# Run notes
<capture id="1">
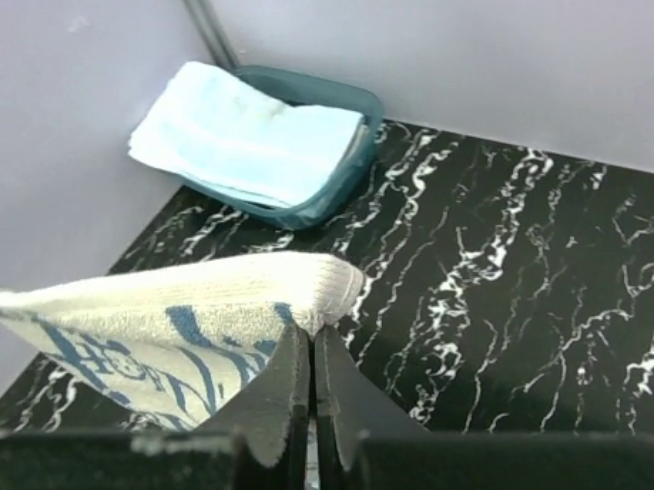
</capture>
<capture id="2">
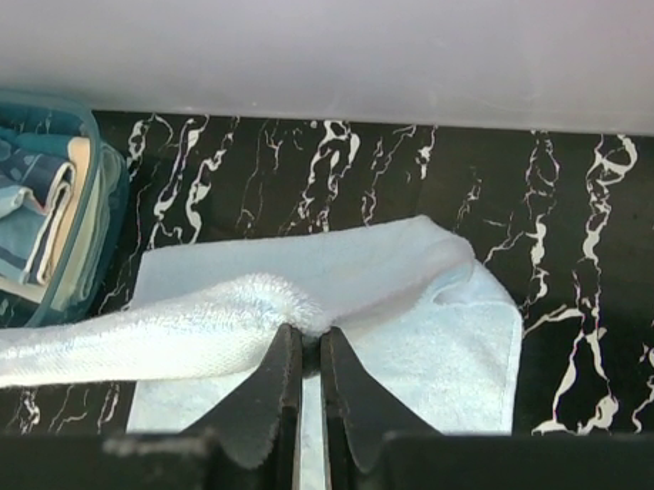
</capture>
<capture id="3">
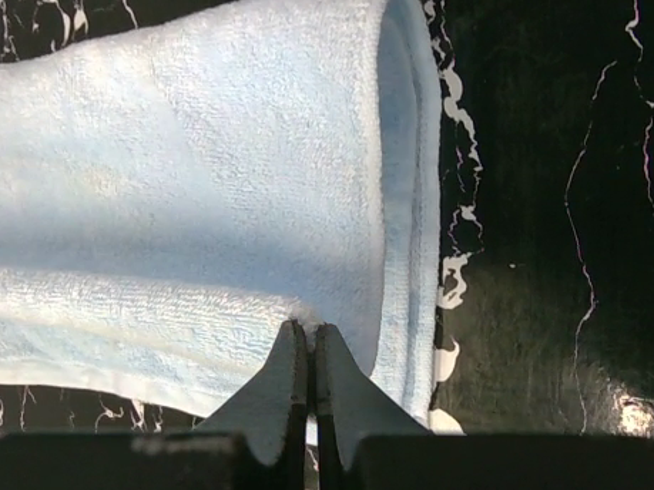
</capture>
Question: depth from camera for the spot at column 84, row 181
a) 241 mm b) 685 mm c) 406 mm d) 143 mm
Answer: a

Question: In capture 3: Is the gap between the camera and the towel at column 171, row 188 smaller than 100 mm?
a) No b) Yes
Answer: a

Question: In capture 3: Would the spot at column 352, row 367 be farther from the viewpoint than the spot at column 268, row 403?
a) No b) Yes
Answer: b

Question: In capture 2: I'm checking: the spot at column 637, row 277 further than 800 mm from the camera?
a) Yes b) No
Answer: b

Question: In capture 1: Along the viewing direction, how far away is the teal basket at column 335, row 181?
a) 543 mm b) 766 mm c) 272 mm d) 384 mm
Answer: b

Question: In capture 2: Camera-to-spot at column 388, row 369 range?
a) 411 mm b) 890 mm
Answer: a

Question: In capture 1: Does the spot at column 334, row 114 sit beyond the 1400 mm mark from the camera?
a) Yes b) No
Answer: b

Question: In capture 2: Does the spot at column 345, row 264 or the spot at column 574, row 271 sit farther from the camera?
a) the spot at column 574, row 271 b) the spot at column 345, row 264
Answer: b

